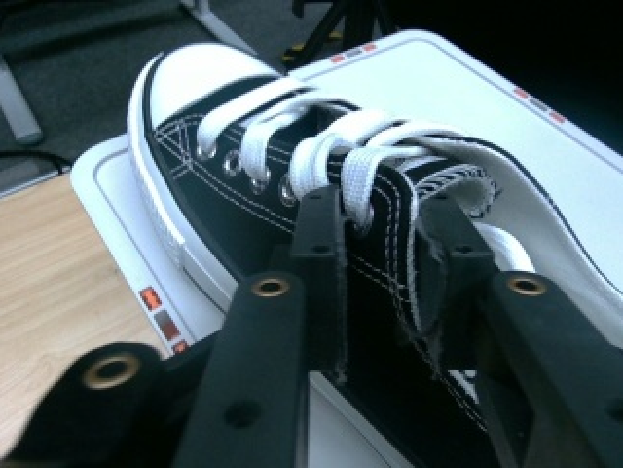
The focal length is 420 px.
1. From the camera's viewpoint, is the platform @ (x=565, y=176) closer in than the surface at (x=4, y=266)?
Yes.
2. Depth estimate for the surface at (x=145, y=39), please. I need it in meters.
Roughly 1.716 m.
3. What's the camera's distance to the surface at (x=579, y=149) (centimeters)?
Roughly 22.6 cm.
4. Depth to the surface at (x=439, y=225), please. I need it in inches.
Roughly 3.7 in.
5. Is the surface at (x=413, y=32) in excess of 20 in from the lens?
No.
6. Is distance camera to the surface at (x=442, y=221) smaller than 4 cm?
No.
